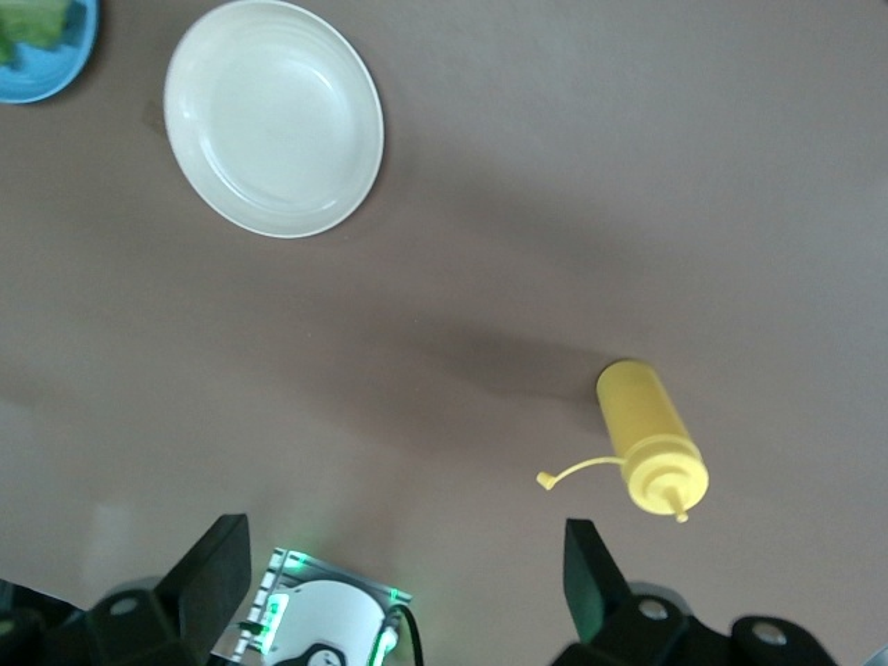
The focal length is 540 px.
Input: whats the distance to the cream plate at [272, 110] from the gripper fingers
In centimetres, please.
Output: That's about 44.8 centimetres.
